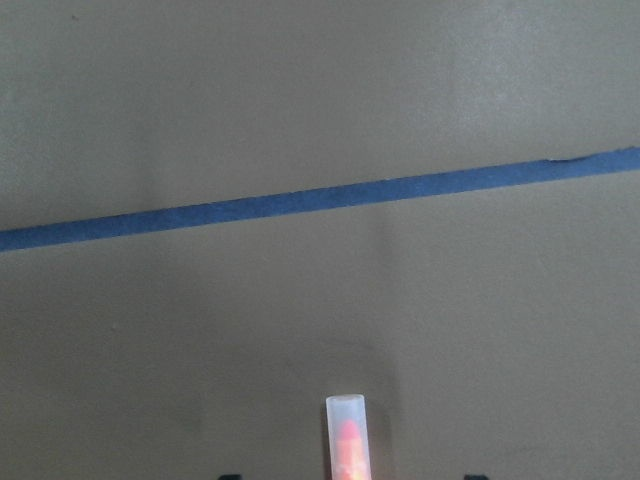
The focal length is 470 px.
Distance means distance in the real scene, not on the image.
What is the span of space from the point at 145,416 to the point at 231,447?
0.130ft

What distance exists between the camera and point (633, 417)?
0.188 meters

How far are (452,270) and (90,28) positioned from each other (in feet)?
0.700

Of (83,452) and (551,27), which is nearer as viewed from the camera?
(83,452)

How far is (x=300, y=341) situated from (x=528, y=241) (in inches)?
4.26

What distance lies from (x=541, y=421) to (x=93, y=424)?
189 millimetres

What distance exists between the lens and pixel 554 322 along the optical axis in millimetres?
196

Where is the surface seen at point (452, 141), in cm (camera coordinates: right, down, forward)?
(6.0, -4.6, 21.3)

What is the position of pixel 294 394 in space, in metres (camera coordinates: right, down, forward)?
(-0.011, 0.064, 0.197)

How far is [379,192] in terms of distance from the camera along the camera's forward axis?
210 mm

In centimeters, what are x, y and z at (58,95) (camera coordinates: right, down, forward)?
(-12.9, -7.3, 22.8)

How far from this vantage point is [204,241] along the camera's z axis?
0.211m

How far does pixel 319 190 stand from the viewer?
212mm

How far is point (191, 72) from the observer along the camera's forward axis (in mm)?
226

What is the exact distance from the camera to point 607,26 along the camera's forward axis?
0.714 ft

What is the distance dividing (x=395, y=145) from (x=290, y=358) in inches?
4.20

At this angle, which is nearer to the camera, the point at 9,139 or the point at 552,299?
the point at 552,299

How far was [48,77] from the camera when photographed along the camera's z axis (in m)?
0.230

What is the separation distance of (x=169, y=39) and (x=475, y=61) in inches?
5.86

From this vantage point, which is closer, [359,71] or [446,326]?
[446,326]

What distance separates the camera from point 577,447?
18.7cm
